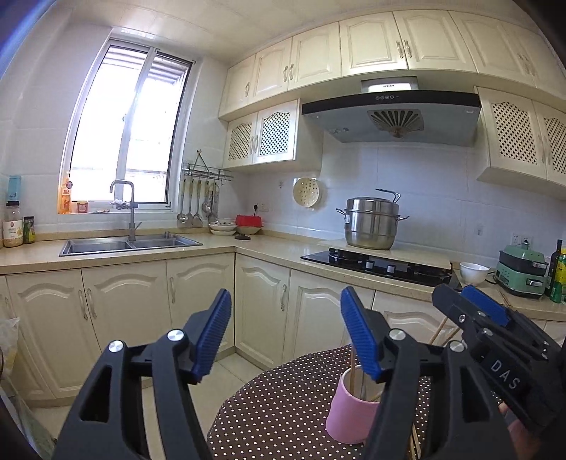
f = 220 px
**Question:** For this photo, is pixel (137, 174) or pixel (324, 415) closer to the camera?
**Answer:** Pixel (324, 415) is closer to the camera.

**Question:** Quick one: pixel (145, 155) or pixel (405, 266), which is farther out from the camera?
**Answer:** pixel (145, 155)

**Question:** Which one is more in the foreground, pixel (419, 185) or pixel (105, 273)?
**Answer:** It's pixel (105, 273).

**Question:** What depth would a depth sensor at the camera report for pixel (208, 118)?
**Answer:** I'd say 1517 millimeters.

